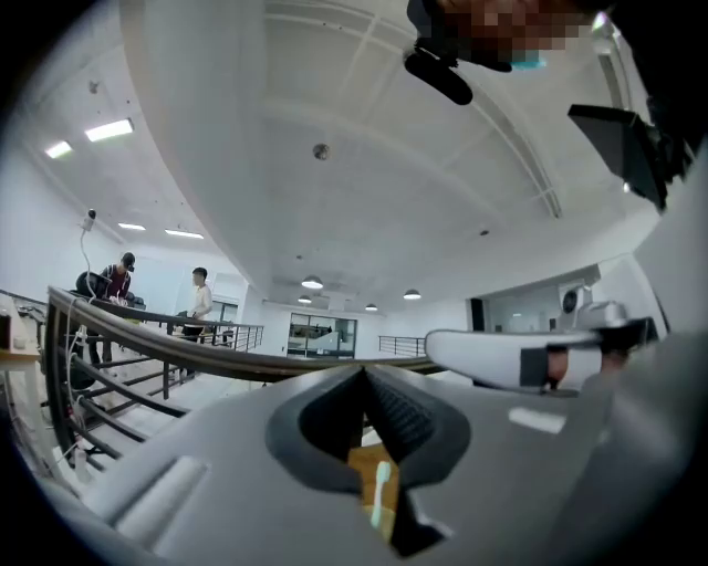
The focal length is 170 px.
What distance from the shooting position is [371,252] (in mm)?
4347

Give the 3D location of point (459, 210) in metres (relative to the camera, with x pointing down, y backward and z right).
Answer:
(-1.472, -2.942, 2.066)

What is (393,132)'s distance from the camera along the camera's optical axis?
1.72m

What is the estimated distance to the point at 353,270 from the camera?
16.984 ft

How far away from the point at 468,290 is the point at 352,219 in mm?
3934

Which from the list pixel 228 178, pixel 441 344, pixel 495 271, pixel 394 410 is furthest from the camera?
pixel 495 271

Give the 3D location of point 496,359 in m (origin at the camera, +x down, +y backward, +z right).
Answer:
(0.039, -0.066, 0.070)

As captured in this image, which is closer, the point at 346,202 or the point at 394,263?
the point at 346,202

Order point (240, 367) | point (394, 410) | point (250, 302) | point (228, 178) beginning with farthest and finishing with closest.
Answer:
1. point (250, 302)
2. point (228, 178)
3. point (240, 367)
4. point (394, 410)

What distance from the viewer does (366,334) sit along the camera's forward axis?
6859mm

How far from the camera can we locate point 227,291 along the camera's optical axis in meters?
4.07

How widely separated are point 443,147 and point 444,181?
631mm

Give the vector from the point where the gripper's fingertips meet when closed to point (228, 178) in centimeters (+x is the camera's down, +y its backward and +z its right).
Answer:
(-127.5, -136.2, -152.5)

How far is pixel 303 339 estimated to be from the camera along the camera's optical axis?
20.085ft

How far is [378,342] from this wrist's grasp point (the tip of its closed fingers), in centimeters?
735.3

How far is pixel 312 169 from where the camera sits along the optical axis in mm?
2221

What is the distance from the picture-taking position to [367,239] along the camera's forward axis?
12.606 ft

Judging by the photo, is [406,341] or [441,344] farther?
[406,341]

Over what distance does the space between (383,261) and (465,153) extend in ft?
10.72

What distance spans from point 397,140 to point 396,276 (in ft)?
14.03

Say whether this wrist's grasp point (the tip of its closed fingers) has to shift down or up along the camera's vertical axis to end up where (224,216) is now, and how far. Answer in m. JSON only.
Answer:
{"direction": "up", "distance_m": 0.903}

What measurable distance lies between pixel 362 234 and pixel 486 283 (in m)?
3.65

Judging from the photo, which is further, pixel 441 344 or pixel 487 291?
pixel 487 291

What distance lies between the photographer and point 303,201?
9.170 feet

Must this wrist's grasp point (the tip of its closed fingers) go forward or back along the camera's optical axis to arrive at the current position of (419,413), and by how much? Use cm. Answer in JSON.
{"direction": "back", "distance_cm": 5.3}

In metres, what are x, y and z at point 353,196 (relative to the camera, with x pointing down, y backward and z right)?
(-1.520, -2.732, -0.082)

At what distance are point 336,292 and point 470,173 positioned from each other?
5.61m
